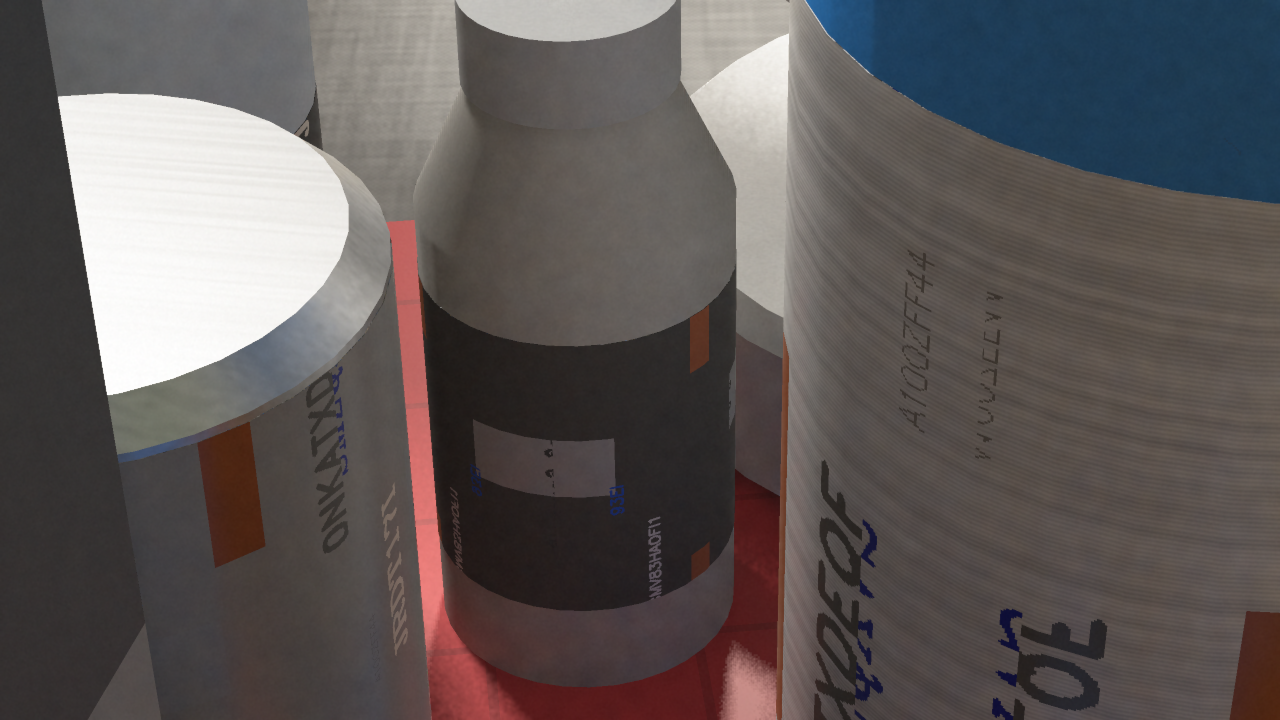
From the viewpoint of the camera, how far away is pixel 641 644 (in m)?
0.387

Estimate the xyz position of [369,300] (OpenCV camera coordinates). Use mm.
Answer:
(-27, -6, 263)

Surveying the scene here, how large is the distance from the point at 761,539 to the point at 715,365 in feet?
0.184

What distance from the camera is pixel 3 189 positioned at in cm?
18.5

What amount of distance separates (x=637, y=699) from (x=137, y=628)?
0.575 feet

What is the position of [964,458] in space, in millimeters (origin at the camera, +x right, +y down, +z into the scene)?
(29, 9, 235)

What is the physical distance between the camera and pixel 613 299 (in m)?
0.351

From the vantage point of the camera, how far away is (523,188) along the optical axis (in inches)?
13.65

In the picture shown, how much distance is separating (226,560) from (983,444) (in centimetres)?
7.5

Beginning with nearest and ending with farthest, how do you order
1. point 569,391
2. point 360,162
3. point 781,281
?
point 569,391 → point 781,281 → point 360,162

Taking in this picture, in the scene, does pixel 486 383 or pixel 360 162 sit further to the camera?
pixel 360 162

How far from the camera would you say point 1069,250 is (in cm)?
21.6

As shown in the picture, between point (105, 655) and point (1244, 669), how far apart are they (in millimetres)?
100

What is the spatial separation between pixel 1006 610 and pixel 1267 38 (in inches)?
2.55

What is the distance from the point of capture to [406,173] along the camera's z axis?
510mm

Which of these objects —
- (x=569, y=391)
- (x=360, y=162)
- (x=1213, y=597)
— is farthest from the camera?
(x=360, y=162)

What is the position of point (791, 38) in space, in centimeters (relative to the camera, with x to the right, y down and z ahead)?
(1.4, -3.0, 24.6)

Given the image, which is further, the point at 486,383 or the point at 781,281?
the point at 781,281

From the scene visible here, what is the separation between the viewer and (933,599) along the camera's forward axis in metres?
0.247

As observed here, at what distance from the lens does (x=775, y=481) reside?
419 mm

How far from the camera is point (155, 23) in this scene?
0.332 metres

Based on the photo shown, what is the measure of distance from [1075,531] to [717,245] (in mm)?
133

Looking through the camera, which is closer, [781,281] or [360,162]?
[781,281]
